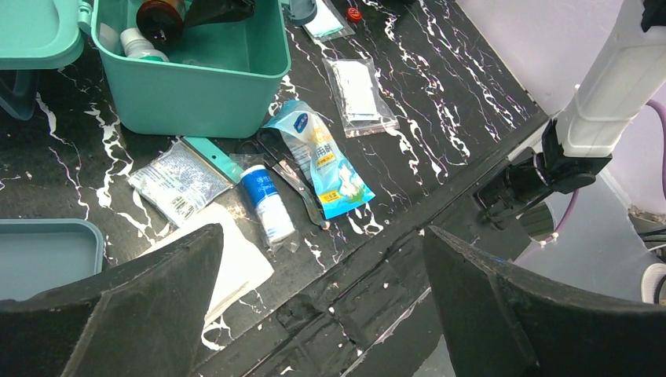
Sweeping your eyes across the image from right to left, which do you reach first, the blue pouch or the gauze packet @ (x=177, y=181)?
the blue pouch
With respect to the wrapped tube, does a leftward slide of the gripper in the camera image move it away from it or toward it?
toward it
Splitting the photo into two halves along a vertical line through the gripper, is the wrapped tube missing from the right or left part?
right
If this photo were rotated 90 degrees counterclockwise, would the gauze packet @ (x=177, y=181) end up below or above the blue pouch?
below
